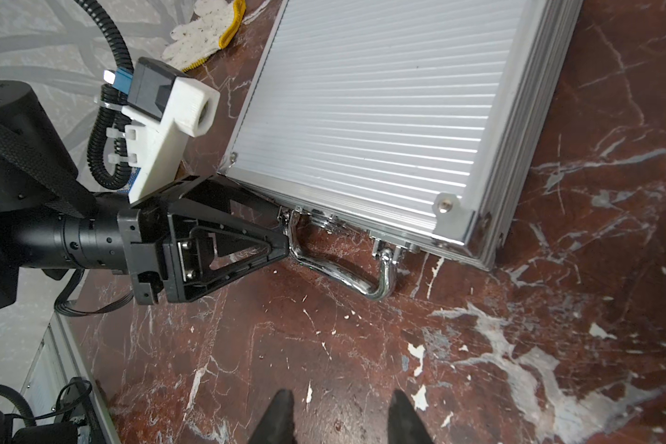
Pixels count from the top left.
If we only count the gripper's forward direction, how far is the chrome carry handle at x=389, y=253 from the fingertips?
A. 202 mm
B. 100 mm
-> B. 100 mm
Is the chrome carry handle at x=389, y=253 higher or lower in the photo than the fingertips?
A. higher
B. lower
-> A. higher
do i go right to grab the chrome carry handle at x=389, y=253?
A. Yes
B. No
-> A. Yes
